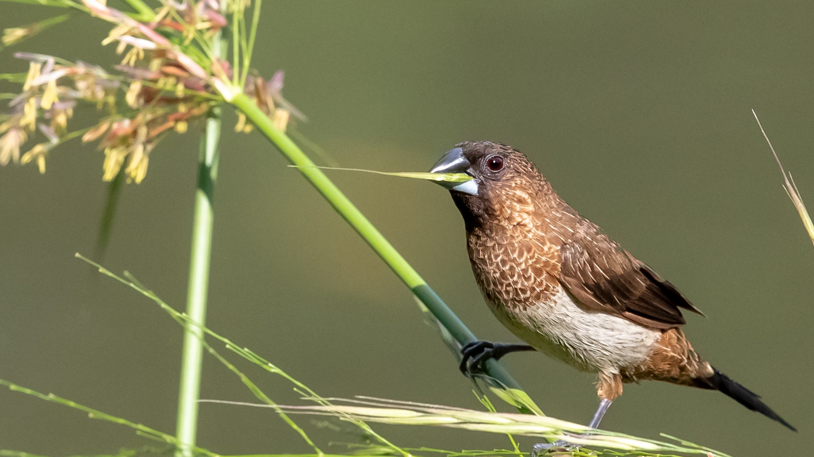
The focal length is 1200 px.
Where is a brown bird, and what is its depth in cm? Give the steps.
Pixel: (569, 285)
Endpoints: (436, 164), (793, 428)
Apparent size = √((793 - 436)² + (428 - 164)²) = 444 px
Real size ≈ 11.9 cm
Depth = focal length · real size / apparent size = 1200 · 11.9 / 444 = 32.2 cm
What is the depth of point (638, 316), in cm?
33.5
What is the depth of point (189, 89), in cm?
27.5
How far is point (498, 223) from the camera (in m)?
0.32
